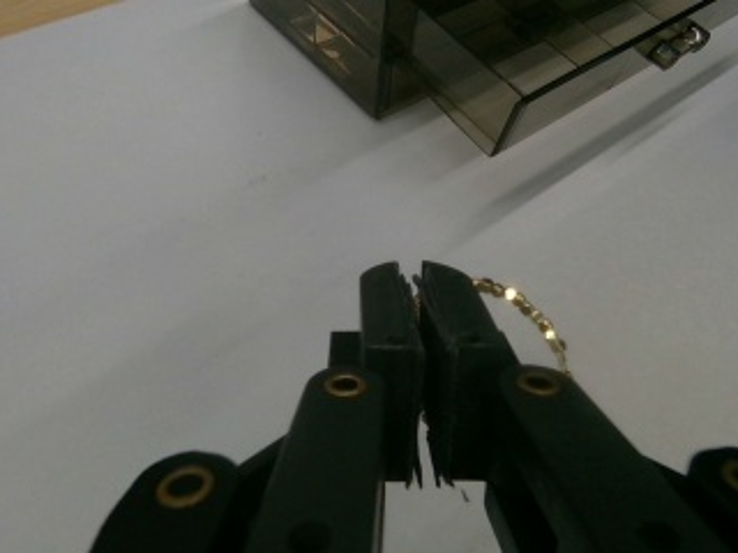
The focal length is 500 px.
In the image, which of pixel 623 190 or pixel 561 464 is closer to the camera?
pixel 561 464

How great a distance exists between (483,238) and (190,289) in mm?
128

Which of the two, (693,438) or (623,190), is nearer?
(693,438)

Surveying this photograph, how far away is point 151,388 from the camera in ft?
0.59

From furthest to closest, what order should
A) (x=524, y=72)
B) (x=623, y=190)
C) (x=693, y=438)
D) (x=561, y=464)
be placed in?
1. (x=524, y=72)
2. (x=623, y=190)
3. (x=693, y=438)
4. (x=561, y=464)

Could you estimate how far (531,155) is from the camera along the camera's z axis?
0.26 m

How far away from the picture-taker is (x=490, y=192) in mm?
242

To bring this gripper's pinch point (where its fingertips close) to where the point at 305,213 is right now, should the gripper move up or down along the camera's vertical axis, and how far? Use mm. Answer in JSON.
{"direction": "up", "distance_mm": 36}

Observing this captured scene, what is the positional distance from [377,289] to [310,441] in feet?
0.14

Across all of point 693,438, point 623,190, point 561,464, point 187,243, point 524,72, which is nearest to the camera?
point 561,464

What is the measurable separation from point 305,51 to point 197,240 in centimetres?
13.5

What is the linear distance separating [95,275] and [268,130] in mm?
109

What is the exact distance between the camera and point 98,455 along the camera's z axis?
0.17 m

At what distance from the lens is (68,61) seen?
27.1cm

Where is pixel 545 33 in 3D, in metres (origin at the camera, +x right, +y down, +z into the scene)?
(0.110, -0.153, 0.315)

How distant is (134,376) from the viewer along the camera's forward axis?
0.18 m

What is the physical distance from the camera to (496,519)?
7.5 centimetres

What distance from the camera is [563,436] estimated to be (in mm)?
62

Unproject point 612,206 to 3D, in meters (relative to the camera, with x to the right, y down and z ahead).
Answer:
(0.117, -0.034, 0.243)

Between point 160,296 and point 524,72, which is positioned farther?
point 524,72

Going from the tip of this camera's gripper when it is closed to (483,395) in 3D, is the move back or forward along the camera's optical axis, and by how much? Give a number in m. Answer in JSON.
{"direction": "back", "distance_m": 0.035}

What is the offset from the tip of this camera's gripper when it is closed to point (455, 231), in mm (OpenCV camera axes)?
(32, -28, 114)

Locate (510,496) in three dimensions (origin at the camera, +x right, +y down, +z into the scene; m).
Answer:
(0.021, 0.032, 0.073)

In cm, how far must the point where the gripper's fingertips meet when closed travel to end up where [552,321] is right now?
11.4

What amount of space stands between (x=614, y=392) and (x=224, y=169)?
193 millimetres

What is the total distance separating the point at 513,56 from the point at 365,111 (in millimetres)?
105

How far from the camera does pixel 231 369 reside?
0.607ft
